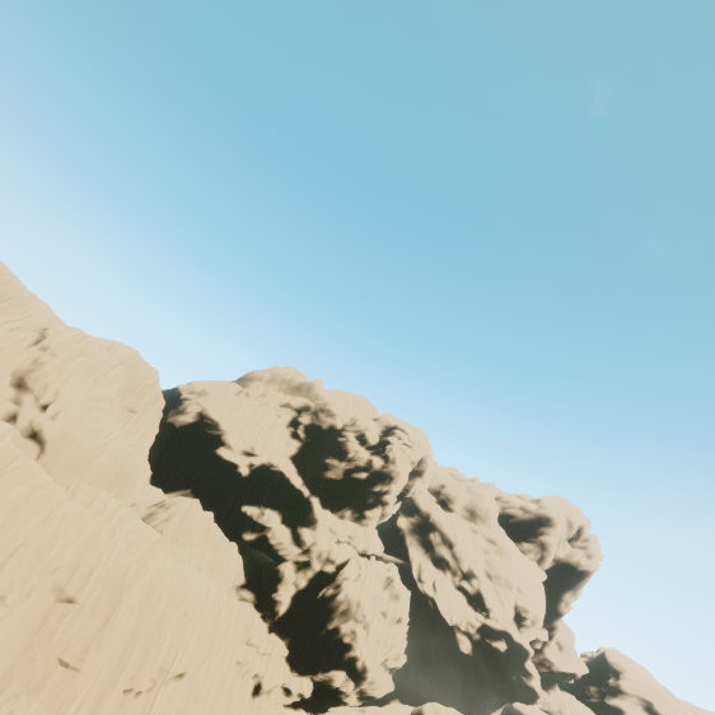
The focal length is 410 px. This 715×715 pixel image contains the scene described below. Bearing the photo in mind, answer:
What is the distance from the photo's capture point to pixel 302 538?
4963cm

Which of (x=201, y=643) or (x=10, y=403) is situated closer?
(x=201, y=643)

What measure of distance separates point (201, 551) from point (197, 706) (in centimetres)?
1244

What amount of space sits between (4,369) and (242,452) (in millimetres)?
28646

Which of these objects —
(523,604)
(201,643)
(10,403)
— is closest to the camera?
(201,643)

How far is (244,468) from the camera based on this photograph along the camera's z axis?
54.4 metres

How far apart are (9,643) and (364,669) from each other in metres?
41.4

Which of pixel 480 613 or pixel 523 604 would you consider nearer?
pixel 480 613

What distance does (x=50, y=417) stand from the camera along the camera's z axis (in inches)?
1295

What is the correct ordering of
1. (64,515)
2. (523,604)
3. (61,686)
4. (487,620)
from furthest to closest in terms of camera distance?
1. (523,604)
2. (487,620)
3. (64,515)
4. (61,686)

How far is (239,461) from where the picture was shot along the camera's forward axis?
5435 cm

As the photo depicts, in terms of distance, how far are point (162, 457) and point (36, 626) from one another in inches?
1371

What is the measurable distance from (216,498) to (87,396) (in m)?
21.6

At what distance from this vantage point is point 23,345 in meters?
35.9

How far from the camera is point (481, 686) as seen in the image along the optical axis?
54118 mm

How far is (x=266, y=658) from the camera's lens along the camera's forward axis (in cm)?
4138

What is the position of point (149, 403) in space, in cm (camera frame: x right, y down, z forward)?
(-2649, 616, 5072)

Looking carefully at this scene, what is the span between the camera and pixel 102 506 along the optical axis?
92.0 ft

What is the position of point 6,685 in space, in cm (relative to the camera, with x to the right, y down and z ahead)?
(-1503, 1410, 1636)

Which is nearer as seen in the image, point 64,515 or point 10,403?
point 64,515

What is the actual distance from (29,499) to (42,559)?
10.4 feet

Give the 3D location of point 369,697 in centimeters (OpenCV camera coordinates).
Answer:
(143, 4255, 4864)

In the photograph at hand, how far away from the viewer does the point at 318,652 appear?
151 feet
